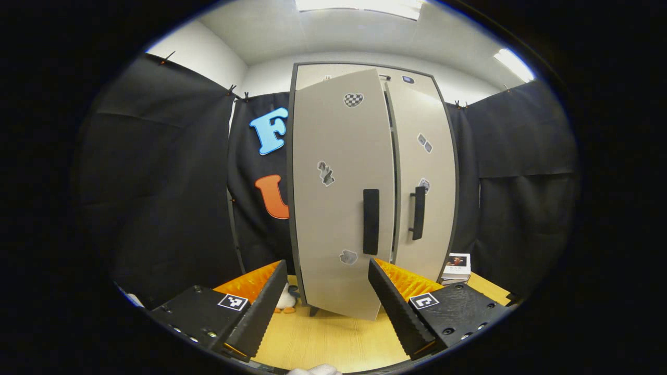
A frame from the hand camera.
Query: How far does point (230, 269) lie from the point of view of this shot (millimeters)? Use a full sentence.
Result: Looking through the camera, point (230, 269) is about 752 mm away.
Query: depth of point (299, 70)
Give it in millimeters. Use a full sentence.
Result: From where the picture was taken, point (299, 70) is about 386 mm away.
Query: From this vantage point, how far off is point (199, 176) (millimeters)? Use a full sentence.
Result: Point (199, 176) is at a depth of 616 mm.
